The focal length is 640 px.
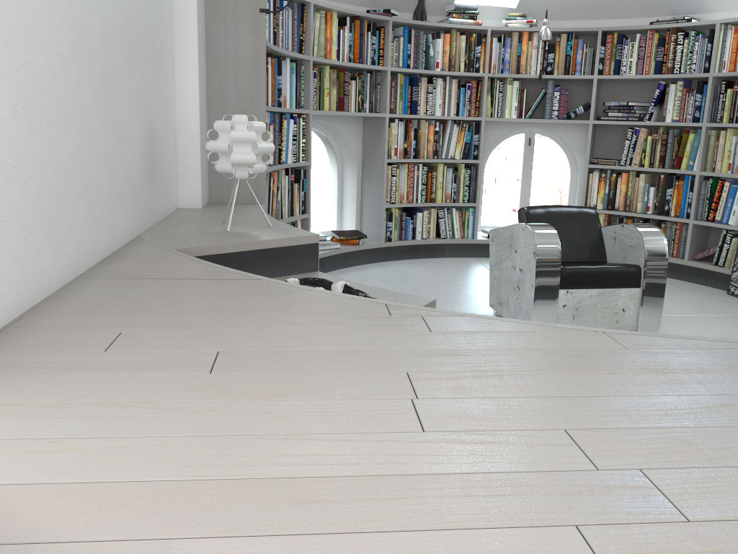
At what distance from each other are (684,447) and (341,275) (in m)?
4.12

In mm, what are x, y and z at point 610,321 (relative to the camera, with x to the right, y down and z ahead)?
(1394, 367, 3694)

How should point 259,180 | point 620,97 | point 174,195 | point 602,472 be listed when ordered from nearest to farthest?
point 602,472
point 174,195
point 259,180
point 620,97

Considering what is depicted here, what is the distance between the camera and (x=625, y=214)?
5.56 m

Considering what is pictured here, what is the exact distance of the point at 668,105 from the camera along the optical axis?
5.28m

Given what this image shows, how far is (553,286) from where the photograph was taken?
11.7ft

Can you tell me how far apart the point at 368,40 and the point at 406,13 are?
692 mm

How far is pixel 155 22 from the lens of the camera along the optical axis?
3.02 metres

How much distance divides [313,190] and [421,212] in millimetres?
21242

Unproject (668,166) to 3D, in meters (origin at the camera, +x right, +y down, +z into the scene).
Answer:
(2.50, -0.76, 5.33)

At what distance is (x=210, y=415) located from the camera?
111 centimetres

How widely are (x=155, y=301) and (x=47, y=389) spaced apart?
60 cm

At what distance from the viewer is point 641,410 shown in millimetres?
1177

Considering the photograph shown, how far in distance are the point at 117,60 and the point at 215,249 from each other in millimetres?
806

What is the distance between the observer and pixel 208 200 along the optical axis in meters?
3.89

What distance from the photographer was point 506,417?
1132mm

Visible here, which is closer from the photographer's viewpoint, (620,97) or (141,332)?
(141,332)

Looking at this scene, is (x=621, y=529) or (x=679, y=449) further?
(x=679, y=449)

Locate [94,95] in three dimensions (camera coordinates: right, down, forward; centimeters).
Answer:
(-93, -55, 217)

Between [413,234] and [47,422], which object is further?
[413,234]

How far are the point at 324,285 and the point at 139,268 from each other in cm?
76

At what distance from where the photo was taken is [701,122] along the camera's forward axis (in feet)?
16.6

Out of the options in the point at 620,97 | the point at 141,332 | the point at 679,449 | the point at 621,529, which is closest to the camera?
the point at 621,529
